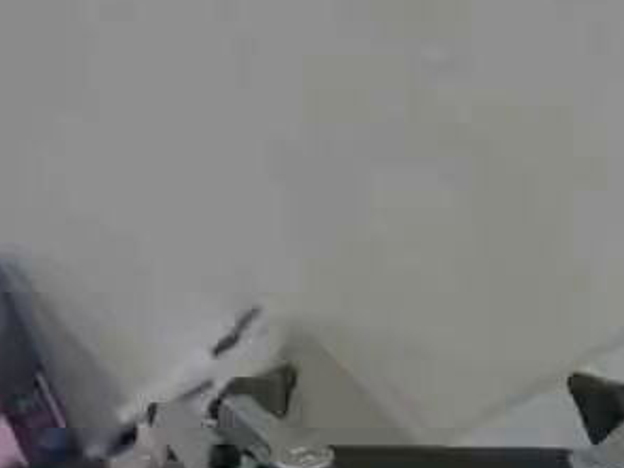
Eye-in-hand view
Where along the depth axis is the surface at (x=147, y=261), counting from the camera, in m?
0.764
Where along the depth axis is the surface at (x=436, y=24), counting from the camera, in m?
0.625
Where along the depth axis is the surface at (x=202, y=94), counting from the camera, in m?
0.700
Where along the depth axis is the surface at (x=381, y=420), counting from the camera, in m?
0.750
Where along the depth axis is the surface at (x=123, y=168), counting from the camera, in m?
0.742
Where along the depth axis is the surface at (x=15, y=310), counting from the camera, in m?
0.774
Can you tell how far the surface at (x=396, y=172) is from the camera, in m?
0.673
What is the Euclidean distance between the surface at (x=396, y=172) and the surface at (x=15, y=310), in m?
0.425
